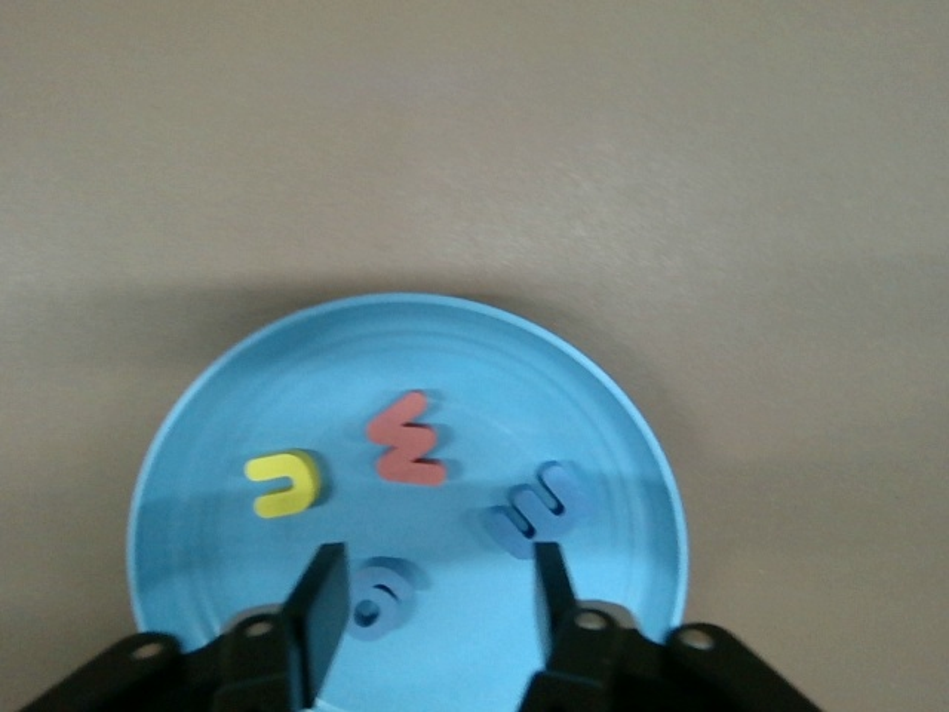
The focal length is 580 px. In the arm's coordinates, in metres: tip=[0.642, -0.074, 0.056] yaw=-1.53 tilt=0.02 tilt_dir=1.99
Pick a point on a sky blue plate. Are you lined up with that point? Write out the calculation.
Sky blue plate: at (519, 401)
Going straight down, the gripper lands at: (451, 496)
Gap right in the image ≈ 0.026 m
Gap up in the image ≈ 0.038 m
Image right, in the arm's axes = (cos(yaw), sin(yaw)) = (cos(-1.53), sin(-1.53)) = (0.041, -0.999)
Image up, in the arm's axes = (-sin(yaw), cos(yaw)) = (0.999, 0.041)
Move = gap right * image right + gap up * image up = 0.026 * (0.041, -0.999) + 0.038 * (0.999, 0.041) = (0.039, -0.024) m
Goal = tip + move = (0.642, -0.074) + (0.039, -0.024) = (0.681, -0.098) m
Distance to move = sqrt(0.039^2 + (-0.024)^2) = 0.046 m
Lined up (within 0.02 m)? 0.046 >= 0.02, so no
